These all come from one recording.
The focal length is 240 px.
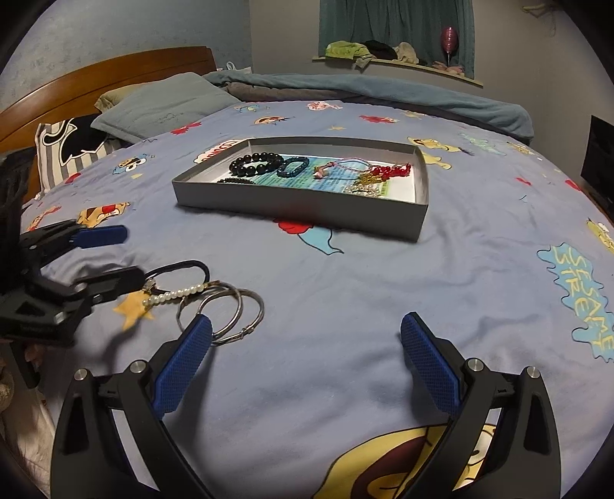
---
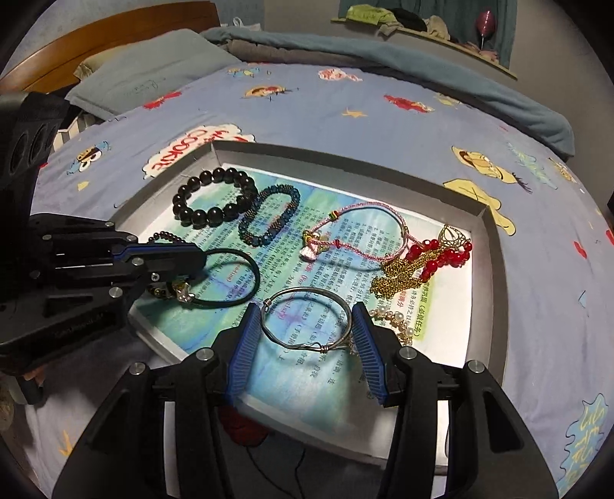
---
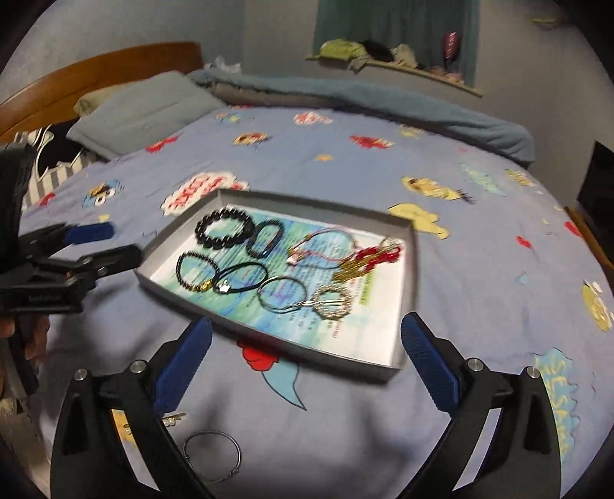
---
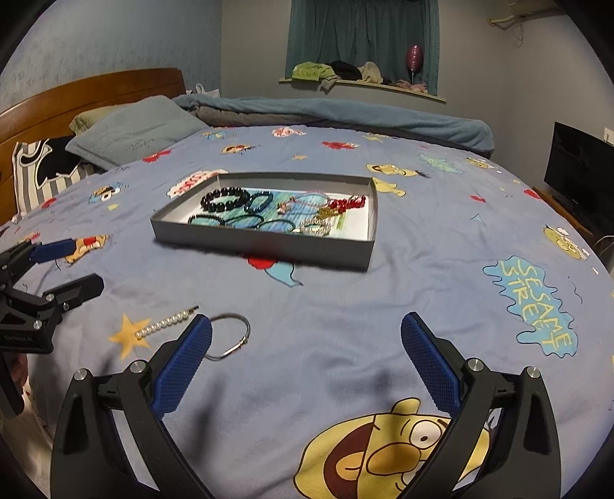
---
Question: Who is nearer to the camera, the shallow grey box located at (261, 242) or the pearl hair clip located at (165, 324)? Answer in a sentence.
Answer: It's the pearl hair clip.

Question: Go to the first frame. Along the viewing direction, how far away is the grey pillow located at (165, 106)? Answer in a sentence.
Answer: That's 28.8 inches.

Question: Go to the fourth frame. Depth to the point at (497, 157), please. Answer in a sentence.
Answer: I'd say 59.9 inches.

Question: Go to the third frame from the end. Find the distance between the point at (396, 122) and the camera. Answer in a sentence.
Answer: Its depth is about 13.9 inches.

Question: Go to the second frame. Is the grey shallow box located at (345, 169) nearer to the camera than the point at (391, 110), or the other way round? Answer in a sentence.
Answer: The grey shallow box located at (345, 169) is closer to the camera.

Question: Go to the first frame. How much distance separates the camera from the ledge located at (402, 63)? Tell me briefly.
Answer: Roughly 58.9 inches from the viewpoint.

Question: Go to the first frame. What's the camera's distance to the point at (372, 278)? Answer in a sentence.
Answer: It's 6.1 inches away.

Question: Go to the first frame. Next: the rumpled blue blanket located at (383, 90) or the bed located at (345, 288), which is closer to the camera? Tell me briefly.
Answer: Looks like the bed.

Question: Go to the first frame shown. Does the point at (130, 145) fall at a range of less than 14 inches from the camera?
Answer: No.

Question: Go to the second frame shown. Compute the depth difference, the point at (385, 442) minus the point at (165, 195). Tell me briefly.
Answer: Estimated -4.8 inches.

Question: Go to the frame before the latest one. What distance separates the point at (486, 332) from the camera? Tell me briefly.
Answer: 7.3 inches from the camera.

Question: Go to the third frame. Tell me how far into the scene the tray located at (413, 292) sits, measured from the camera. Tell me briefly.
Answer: Somewhere near 7.9 inches.

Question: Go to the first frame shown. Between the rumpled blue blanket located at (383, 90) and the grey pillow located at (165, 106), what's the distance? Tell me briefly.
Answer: Around 39.0 inches, point to point.

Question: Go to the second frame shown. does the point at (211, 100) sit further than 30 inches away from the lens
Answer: No.

